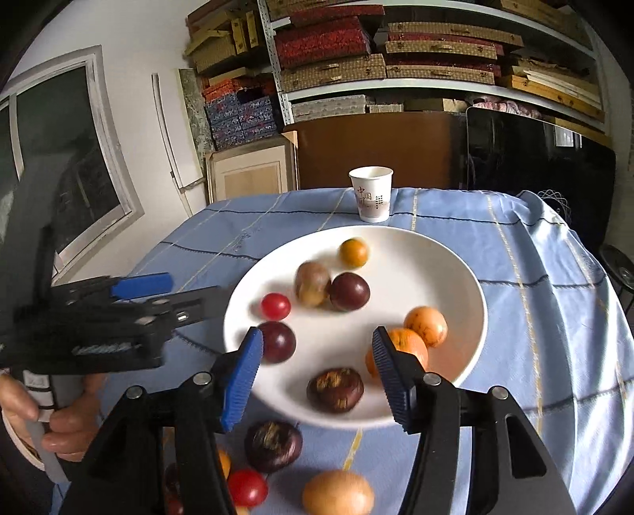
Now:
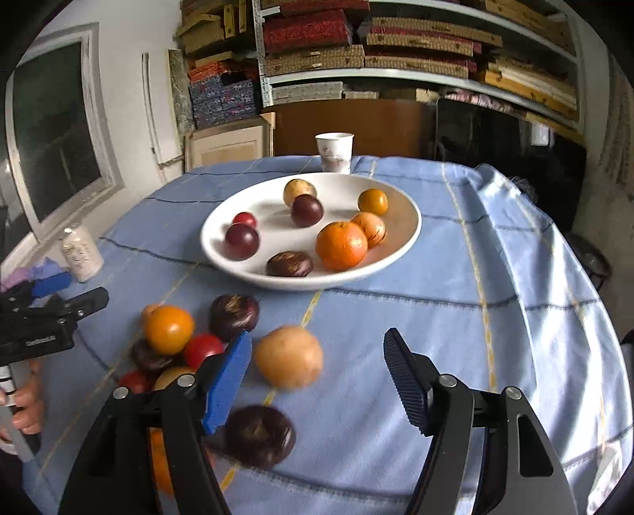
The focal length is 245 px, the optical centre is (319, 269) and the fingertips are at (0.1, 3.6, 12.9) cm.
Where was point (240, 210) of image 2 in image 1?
[269, 280]
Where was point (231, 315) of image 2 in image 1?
[271, 451]
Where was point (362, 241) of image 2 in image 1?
[423, 354]
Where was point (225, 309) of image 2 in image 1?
[263, 443]
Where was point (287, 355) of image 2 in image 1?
[337, 510]
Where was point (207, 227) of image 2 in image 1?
[232, 308]
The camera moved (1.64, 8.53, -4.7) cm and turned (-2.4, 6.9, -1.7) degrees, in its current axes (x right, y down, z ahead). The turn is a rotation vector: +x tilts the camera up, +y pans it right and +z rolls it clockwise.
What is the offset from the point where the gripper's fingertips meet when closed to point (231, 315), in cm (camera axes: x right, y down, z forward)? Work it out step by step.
In image 1: (271, 451)
Lens distortion: too large to triangulate
Estimated depth: about 18.3 cm
Right of the camera: about -7.0 cm
Down from the camera: about 3.6 cm
Offset = (right, down, depth) - fingertips = (-7.0, 3.6, 18.3) - (0.1, 3.6, 12.9) = (-7.1, 0.0, 5.4) cm
Between the fingers? no
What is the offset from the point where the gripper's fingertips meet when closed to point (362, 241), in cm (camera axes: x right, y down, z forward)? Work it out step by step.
In image 1: (423, 354)
Lens distortion: too large to triangulate
Estimated depth: about 21.7 cm
Right of the camera: about 3.9 cm
Down from the camera: about -2.6 cm
Offset = (right, down, depth) - fingertips = (3.9, -2.6, 21.7) - (0.1, 3.6, 12.9) = (3.8, -6.2, 8.8) cm
Between the fingers? no
